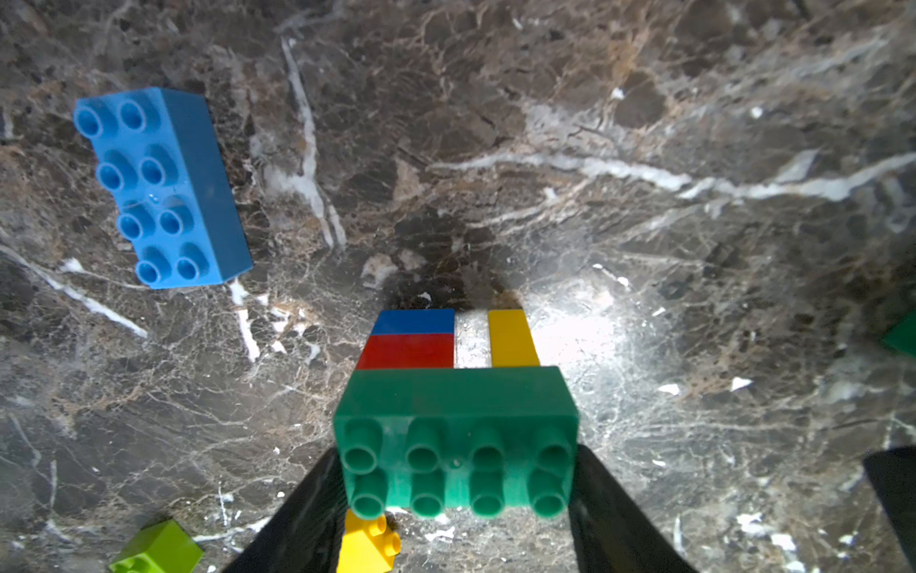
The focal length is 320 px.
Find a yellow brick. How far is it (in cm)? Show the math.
Position in the image: (510, 335)
Opposite edges: (490, 340), (531, 337)
Size in the image = √((531 - 490)² + (340 - 337)²) = 41 px
Real size ≈ 1.5 cm
Distance from the camera = focal length × real size / size in the image = 320 × 1.5 / 41 = 11.7 cm
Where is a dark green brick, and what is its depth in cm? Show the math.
Position in the image: (465, 436)
Opposite edges: (337, 444), (576, 441)
Size in the image = √((576 - 337)² + (444 - 441)²) = 239 px
Real size ≈ 6.0 cm
Distance from the camera = focal length × real size / size in the image = 320 × 6.0 / 239 = 8.0 cm
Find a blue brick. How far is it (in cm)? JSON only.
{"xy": [150, 134], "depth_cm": 10.7}
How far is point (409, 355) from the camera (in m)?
0.106
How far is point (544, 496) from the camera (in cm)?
8.5
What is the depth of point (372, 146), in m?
0.121
